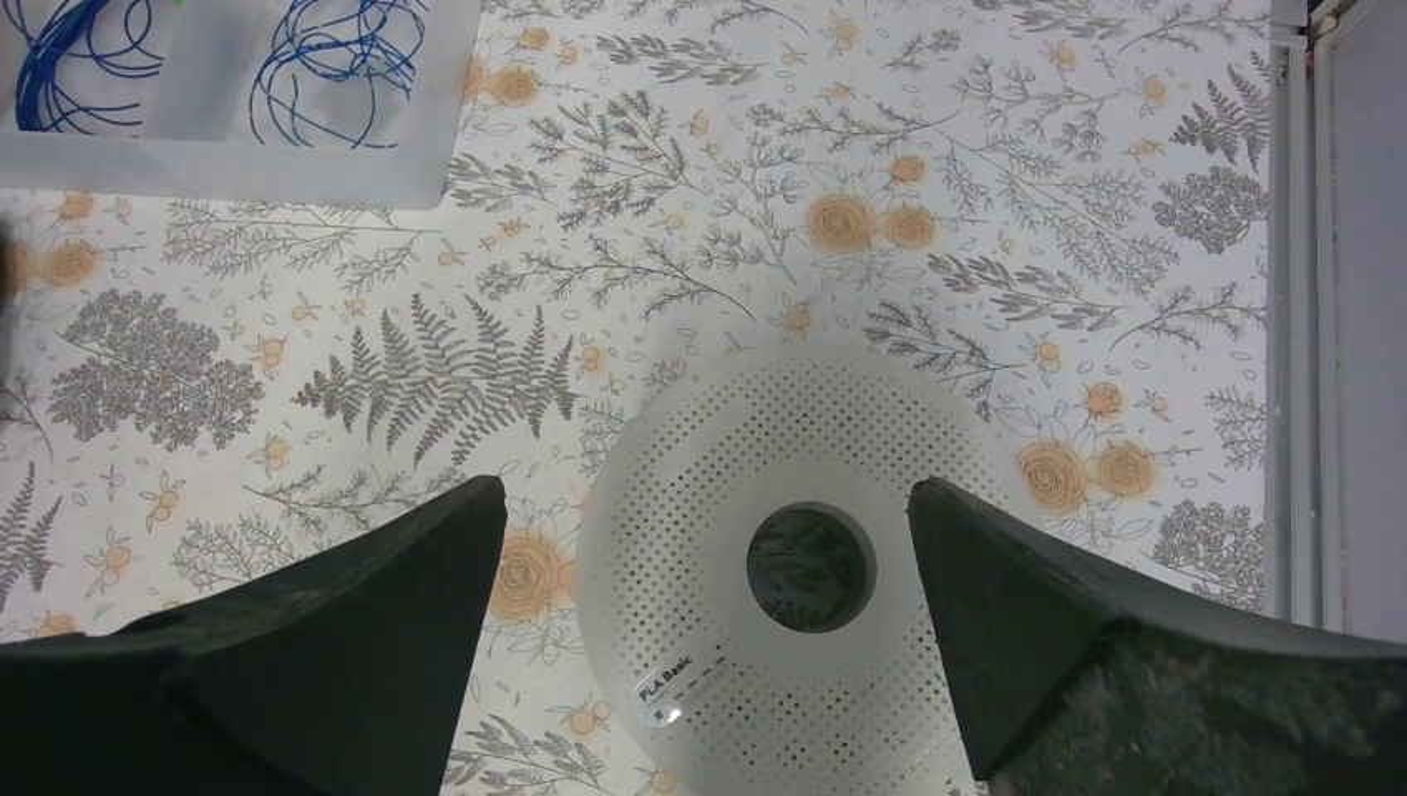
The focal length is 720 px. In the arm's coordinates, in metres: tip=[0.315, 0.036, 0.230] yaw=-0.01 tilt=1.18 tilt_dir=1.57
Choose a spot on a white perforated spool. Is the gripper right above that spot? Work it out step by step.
White perforated spool: pixel (732, 499)
Spot straight below the gripper: (721, 563)
Error right in the picture ≈ 0.006 m
Error up in the picture ≈ 0.027 m
Picture right, in the arm's axes = (cos(yaw), sin(yaw)) = (cos(-0.01), sin(-0.01)) = (1.000, -0.010)
Picture up, in the arm's axes = (-sin(yaw), cos(yaw)) = (0.010, 1.000)
Move = error right · picture right + error up · picture up = 0.006 · (1.000, -0.010) + 0.027 · (0.010, 1.000) = (0.006, 0.027) m
Goal = tip + move = (0.315, 0.036) + (0.006, 0.027) = (0.321, 0.063) m
Distance to move = √(0.006² + 0.027²) = 0.028 m
Lined up (within 0.02 m)? 0.028 ≥ 0.02, so no
